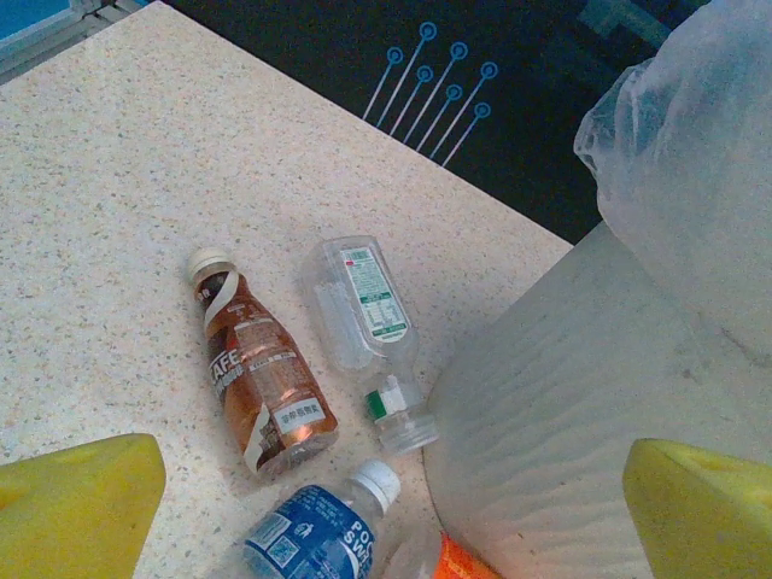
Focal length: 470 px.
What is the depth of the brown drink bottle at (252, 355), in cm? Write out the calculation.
True span ~ 5.5 cm
Endpoints: (211, 378), (291, 336)
Apparent span = sqrt((291 - 211)**2 + (378 - 336)**2) = 90 px
Depth = focal length * true span / apparent span = 470 * 5.5 / 90 = 28.7 cm
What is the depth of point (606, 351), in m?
0.214
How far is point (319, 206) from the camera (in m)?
0.449
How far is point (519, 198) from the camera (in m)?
0.578
